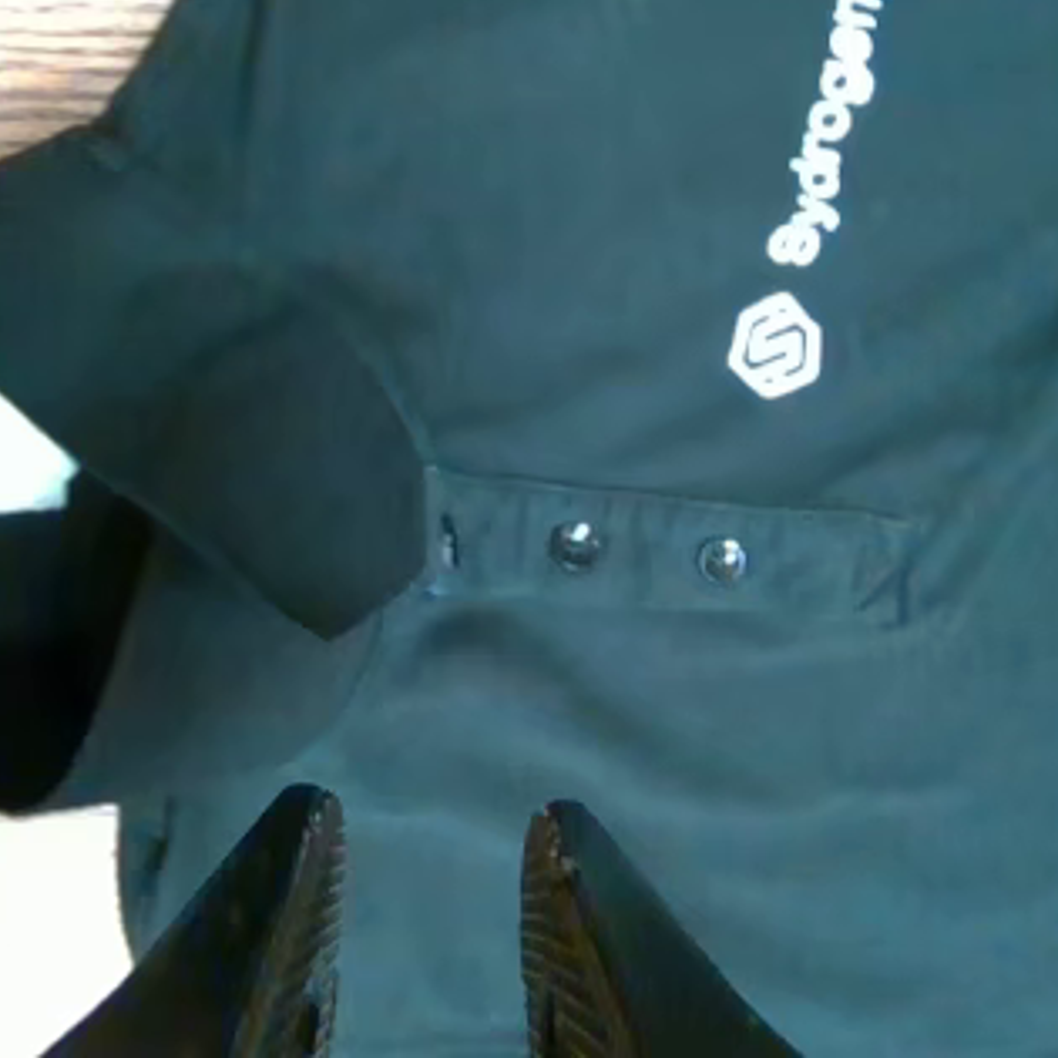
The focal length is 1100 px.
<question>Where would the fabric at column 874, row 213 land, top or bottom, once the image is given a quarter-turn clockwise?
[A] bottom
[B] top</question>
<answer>A</answer>
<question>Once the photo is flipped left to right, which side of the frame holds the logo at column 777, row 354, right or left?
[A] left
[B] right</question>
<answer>A</answer>
